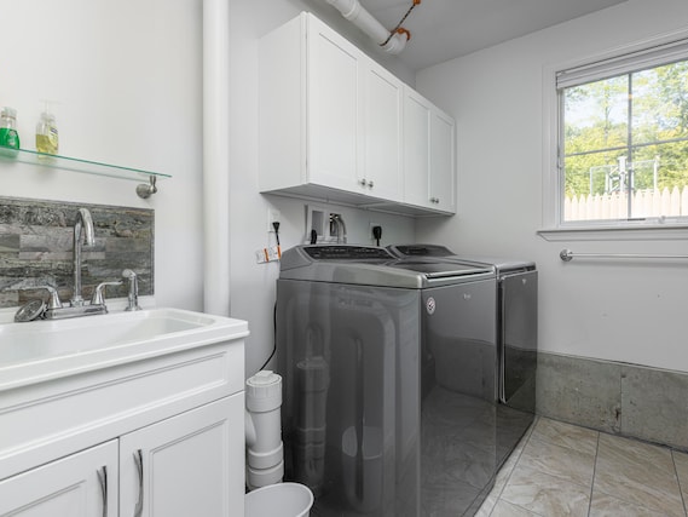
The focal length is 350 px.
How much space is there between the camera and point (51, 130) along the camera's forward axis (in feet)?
3.81

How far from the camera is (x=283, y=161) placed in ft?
5.53

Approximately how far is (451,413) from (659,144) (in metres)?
2.19

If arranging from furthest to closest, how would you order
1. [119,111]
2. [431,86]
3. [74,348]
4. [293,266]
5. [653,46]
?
[431,86] > [653,46] > [293,266] > [119,111] > [74,348]

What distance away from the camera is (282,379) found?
1.71 metres

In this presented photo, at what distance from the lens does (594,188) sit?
2.32 meters

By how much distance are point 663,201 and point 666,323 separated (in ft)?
2.48

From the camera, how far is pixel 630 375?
2.12 m

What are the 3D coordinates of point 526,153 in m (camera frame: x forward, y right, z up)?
(2.51, 1.36, 0.78)

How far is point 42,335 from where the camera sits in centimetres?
106

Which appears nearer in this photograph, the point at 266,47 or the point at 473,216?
the point at 266,47

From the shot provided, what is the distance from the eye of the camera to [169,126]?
1503 mm

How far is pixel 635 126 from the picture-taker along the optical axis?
219 centimetres

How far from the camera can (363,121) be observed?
1.90 meters

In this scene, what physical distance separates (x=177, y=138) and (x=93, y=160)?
1.10ft

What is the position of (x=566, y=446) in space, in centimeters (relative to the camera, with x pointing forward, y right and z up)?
(206, 136, -114)

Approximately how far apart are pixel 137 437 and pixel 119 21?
4.83 ft

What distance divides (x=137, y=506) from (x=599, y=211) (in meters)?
2.82

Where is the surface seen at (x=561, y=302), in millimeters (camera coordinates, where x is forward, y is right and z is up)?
(2373, 1536, -306)

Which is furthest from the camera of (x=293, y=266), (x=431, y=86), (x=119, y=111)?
(x=431, y=86)

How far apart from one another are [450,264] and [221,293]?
3.45ft

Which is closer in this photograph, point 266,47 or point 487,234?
point 266,47

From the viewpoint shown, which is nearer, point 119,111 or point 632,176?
point 119,111
